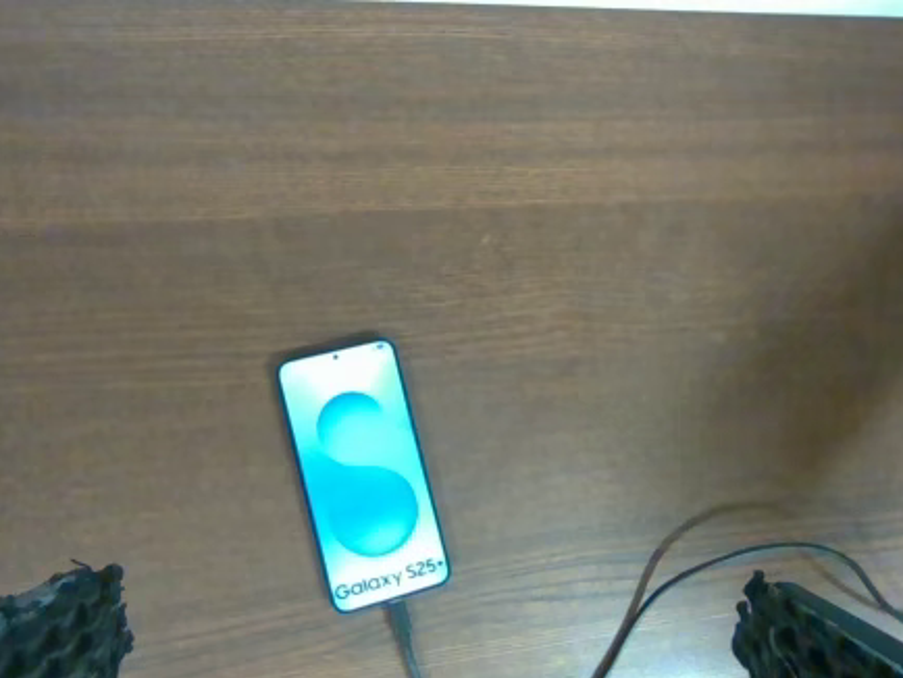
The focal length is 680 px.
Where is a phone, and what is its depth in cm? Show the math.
Position in the image: (342, 385)
Edge pixels: (332, 350), (393, 597)
Apparent size = sqrt((393 - 332)^2 + (597 - 350)^2) = 254 px
Actual size ≈ 15.6 cm
Depth = focal length * actual size / apparent size = 680 * 15.6 / 254 = 41.8 cm
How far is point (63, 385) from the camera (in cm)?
39.6
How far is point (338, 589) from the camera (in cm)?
40.8
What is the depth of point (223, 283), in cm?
42.1
